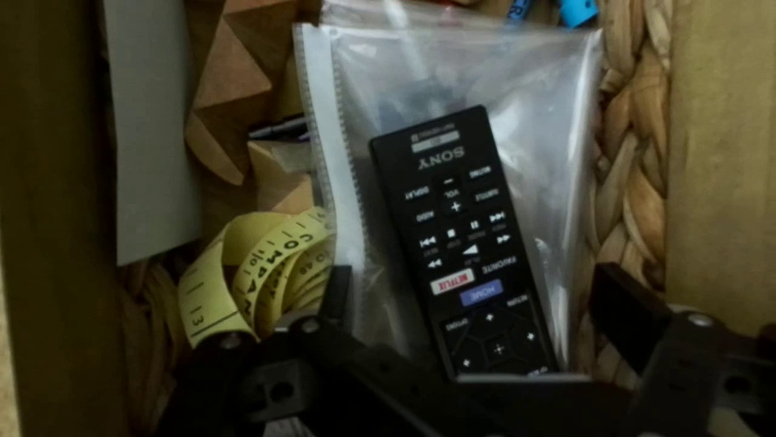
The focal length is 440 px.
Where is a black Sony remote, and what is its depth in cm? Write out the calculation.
Location: (464, 243)
Endpoints: (409, 270), (521, 238)
Apparent size = sqrt((521 - 409)^2 + (270 - 238)^2) = 116 px
Actual size: about 4.2 cm
Distance = focal length * actual size / apparent size = 440 * 4.2 / 116 = 15.9 cm
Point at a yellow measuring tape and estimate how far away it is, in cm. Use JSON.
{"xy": [209, 297], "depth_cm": 13.5}
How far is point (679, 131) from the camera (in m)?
0.146
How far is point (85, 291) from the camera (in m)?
0.103
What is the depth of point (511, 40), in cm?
17.4
